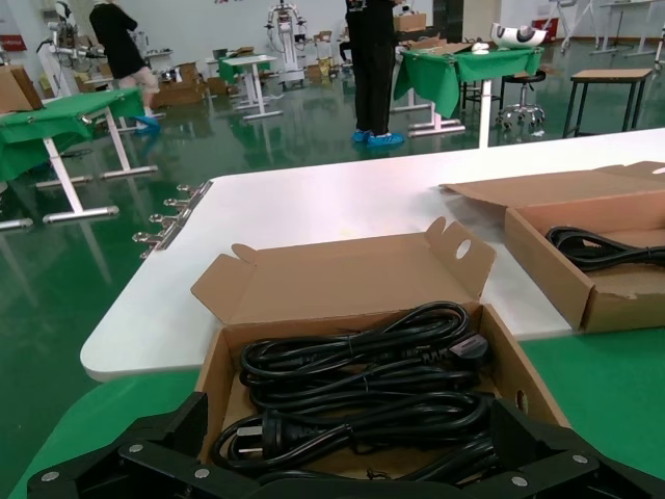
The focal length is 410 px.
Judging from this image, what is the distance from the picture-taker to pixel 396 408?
0.287 meters

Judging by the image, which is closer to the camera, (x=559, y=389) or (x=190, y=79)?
(x=559, y=389)

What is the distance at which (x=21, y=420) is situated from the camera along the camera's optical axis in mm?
1386

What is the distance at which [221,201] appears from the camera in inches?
30.57

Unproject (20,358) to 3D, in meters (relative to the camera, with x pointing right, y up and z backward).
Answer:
(-1.287, -0.463, -1.676)

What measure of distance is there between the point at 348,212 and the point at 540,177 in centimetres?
30.9

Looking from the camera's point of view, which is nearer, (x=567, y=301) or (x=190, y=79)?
(x=567, y=301)

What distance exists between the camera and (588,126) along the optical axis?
10.429 ft

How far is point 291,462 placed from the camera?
0.895ft

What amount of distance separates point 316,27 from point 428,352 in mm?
6684

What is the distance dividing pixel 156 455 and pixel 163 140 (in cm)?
530.8

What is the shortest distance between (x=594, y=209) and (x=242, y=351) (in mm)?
455

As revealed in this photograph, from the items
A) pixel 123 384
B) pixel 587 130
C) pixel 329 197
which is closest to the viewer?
pixel 123 384

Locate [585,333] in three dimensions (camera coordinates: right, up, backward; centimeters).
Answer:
(23.9, -8.0, -37.6)

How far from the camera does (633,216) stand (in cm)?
50.7

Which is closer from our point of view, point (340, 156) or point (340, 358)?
point (340, 358)

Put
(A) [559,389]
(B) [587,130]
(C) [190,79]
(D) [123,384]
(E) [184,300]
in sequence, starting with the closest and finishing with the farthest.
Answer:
1. (A) [559,389]
2. (D) [123,384]
3. (E) [184,300]
4. (B) [587,130]
5. (C) [190,79]

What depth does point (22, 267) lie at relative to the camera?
2403 millimetres

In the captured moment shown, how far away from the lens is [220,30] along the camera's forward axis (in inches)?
243.38

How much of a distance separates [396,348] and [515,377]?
0.094 metres

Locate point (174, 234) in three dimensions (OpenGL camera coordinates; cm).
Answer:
(-25.6, 2.1, -67.0)

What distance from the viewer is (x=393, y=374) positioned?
0.329 m

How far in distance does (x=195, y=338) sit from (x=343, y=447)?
0.212 metres
